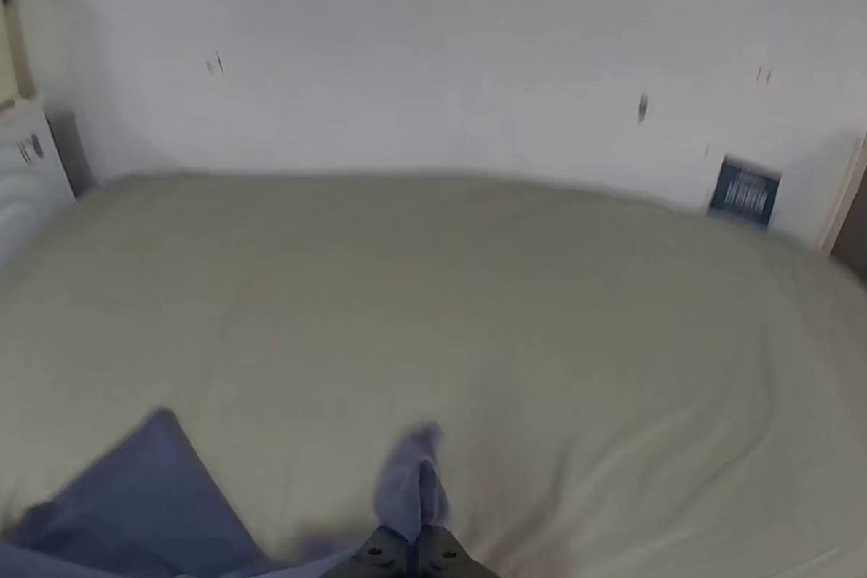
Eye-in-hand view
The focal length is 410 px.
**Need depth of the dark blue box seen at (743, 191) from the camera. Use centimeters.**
72.8

